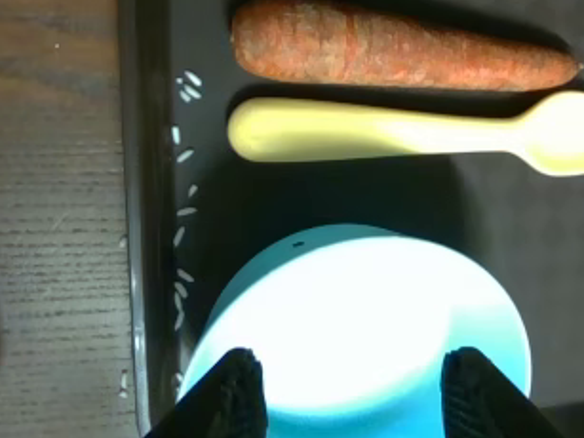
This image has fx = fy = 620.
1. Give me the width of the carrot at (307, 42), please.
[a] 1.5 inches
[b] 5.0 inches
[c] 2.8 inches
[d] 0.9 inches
[d]
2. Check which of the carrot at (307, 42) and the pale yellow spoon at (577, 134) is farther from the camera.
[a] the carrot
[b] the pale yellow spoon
[b]
